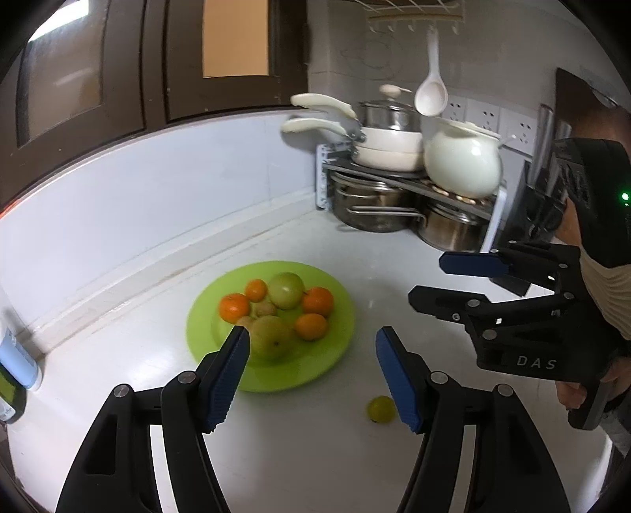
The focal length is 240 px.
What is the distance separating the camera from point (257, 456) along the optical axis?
0.174m

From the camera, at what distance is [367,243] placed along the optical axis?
0.480 metres

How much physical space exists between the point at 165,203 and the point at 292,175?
0.287 metres

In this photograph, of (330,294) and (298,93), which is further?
(298,93)

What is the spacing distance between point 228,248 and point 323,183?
10.51 inches

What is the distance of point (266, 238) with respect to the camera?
0.499 meters

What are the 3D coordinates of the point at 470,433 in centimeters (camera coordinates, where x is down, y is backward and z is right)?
(17.8, -17.2, 16.9)

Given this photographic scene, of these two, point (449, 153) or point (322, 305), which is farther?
point (449, 153)

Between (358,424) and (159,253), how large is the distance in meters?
0.400

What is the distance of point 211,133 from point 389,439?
49.9 cm

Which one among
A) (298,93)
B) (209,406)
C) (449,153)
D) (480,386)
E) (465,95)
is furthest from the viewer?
(298,93)

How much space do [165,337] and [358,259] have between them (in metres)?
0.346

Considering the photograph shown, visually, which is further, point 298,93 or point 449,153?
point 298,93

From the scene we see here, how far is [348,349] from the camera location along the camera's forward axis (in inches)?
11.03

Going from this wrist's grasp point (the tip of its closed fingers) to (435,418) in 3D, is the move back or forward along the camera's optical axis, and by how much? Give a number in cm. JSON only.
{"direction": "back", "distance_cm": 7.7}

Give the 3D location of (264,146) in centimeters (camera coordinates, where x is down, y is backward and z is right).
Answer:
(-24.3, -43.7, -9.6)

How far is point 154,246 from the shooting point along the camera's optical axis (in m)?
0.359

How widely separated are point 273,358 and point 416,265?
1.004ft

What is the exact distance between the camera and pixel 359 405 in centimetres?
22.0

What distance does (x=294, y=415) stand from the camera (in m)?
0.213

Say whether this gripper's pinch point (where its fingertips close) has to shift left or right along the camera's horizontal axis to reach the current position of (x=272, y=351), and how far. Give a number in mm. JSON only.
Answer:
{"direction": "left", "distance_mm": 42}

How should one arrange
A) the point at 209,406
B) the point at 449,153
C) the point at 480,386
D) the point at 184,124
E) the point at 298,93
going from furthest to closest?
the point at 298,93 → the point at 184,124 → the point at 449,153 → the point at 480,386 → the point at 209,406

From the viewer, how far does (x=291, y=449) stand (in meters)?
0.182

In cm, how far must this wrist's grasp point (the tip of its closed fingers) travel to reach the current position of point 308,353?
14.9

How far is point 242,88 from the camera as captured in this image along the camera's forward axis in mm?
392

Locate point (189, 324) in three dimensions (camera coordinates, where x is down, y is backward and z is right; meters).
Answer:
(0.075, -0.282, -0.161)

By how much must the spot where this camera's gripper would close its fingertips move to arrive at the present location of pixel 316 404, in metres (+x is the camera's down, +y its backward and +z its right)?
(0.107, -0.093, 0.004)
